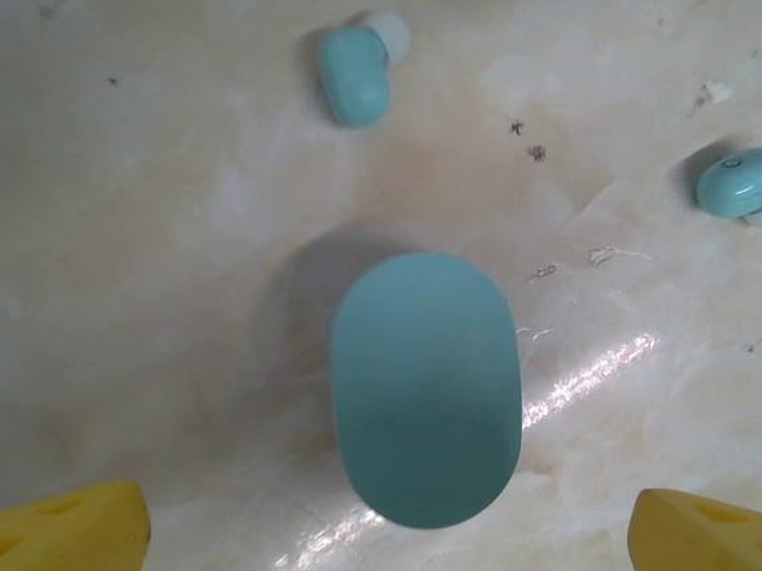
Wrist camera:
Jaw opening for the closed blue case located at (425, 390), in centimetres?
4.1 centimetres
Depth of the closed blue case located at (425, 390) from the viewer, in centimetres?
10.9 centimetres
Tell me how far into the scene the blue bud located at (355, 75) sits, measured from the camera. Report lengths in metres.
0.113 metres
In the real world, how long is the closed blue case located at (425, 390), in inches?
2.3 inches
